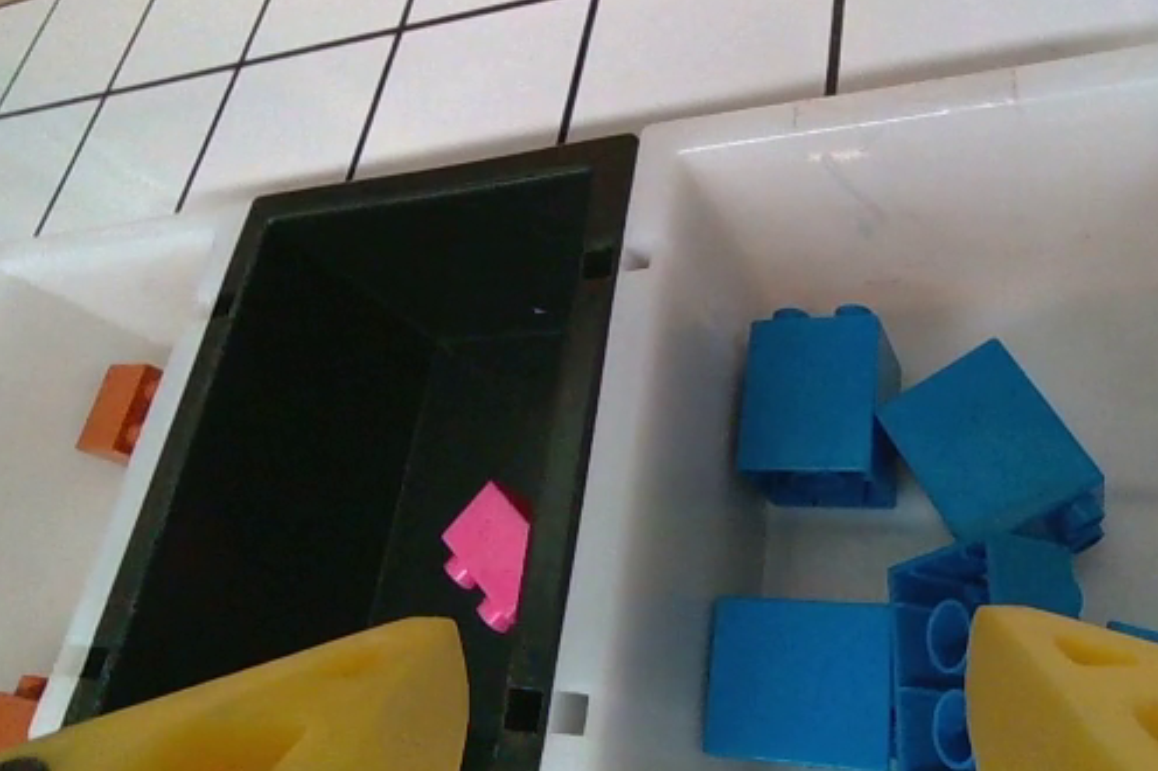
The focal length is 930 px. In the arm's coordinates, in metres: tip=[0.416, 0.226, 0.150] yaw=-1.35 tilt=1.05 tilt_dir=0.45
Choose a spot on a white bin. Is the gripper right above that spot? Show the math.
White bin: pixel (949, 127)
Going straight down, the gripper lands at: (906, 758)
Error right in the image: about 0.031 m
Error up in the image: about 0.108 m
Image right, in the arm's axes = (cos(yaw), sin(yaw)) = (cos(-1.35), sin(-1.35)) = (0.219, -0.976)
Image up, in the arm's axes = (-sin(yaw), cos(yaw)) = (0.976, 0.219)
Move = error right * image right + error up * image up = 0.031 * (0.219, -0.976) + 0.108 * (0.976, 0.219) = (0.112, -0.007) m
New position = tip + move = (0.416, 0.226) + (0.112, -0.007) = (0.528, 0.219) m
Length of the move = sqrt(0.112^2 + (-0.007)^2) = 0.112 m
Lined up (within 0.02 m)? 0.112 >= 0.02, so no
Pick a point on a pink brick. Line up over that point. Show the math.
Pink brick: pixel (486, 550)
Going straight down, the gripper lands at: (906, 758)
Error right in the image: about -0.098 m
Error up in the image: about 0.053 m
Image right, in the arm's axes = (cos(yaw), sin(yaw)) = (cos(-1.35), sin(-1.35)) = (0.219, -0.976)
Image up, in the arm's axes = (-sin(yaw), cos(yaw)) = (0.976, 0.219)
Move = error right * image right + error up * image up = -0.098 * (0.219, -0.976) + 0.053 * (0.976, 0.219) = (0.030, 0.107) m
New position = tip + move = (0.416, 0.226) + (0.030, 0.107) = (0.446, 0.333) m
Length of the move = sqrt(0.030^2 + 0.107^2) = 0.111 m
Already lined up (within 0.02 m)? 0.111 >= 0.02, so no
